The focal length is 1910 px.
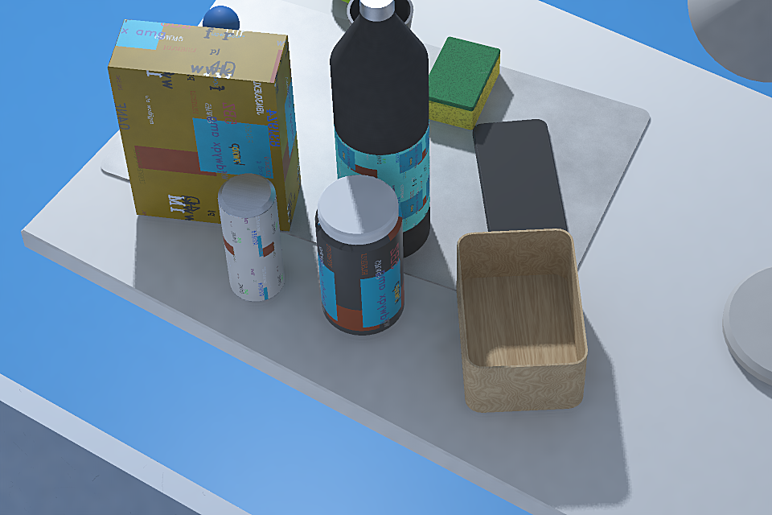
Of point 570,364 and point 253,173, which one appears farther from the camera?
point 253,173

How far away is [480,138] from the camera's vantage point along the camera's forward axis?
6.351 ft

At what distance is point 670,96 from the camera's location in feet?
6.494

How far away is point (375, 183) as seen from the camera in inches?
67.57

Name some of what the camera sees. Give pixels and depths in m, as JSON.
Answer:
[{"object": "box", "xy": [203, 116], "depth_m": 1.762}, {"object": "bin", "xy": [520, 320], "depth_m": 1.798}]

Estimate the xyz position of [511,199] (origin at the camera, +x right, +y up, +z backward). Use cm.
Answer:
(12.4, 5.8, -188.4)

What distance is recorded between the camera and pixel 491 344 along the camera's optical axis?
1781 millimetres

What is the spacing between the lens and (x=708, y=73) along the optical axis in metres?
1.999

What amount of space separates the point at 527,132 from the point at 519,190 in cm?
7.8

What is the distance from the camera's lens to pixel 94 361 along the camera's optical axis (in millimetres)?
2931

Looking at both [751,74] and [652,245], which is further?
[652,245]

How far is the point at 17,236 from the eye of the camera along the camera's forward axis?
10.135ft

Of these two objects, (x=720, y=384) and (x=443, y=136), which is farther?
(x=443, y=136)

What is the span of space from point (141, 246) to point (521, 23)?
48.9 centimetres

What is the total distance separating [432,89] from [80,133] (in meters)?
1.404

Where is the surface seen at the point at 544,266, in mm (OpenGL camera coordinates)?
(151, -9, -1821)

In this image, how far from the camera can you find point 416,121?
1715 mm

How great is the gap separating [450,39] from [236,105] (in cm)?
33.0
